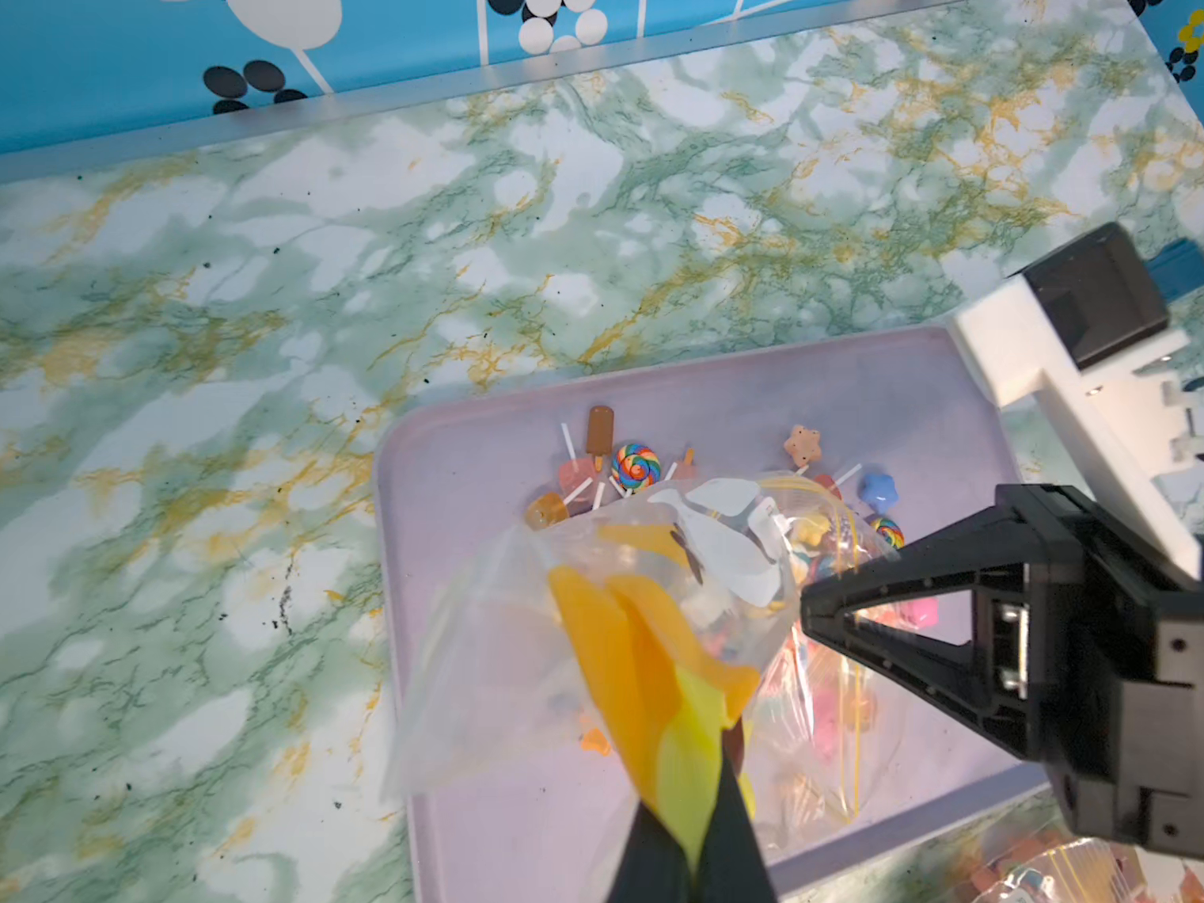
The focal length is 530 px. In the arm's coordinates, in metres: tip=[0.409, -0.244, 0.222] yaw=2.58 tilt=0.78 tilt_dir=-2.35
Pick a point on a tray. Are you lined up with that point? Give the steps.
Tray: pixel (486, 822)
Where the gripper would land if lowered vertically: (600, 658)
Error right in the picture ≈ -0.054 m
Error up in the picture ≈ -0.070 m
Picture right, in the arm's axes = (cos(yaw), sin(yaw)) = (cos(2.58), sin(2.58)) = (-0.846, 0.533)
Picture up, in the arm's axes = (-sin(yaw), cos(yaw)) = (-0.533, -0.846)
Move = error right × picture right + error up × picture up = -0.054 × (-0.846, 0.533) + (-0.070) × (-0.533, -0.846) = (0.083, 0.030) m
Goal = tip + move = (0.409, -0.244) + (0.083, 0.030) = (0.492, -0.214) m
Distance to move = √(0.083² + 0.030²) = 0.088 m
Lined up (within 0.02 m)? 0.088 ≥ 0.02, so no
